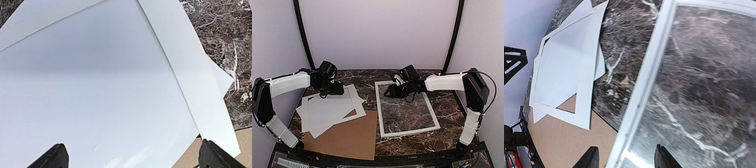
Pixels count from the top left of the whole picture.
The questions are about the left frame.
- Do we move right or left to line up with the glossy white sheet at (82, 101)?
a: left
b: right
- a
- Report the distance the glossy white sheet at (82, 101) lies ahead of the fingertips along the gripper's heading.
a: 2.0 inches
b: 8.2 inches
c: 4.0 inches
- c
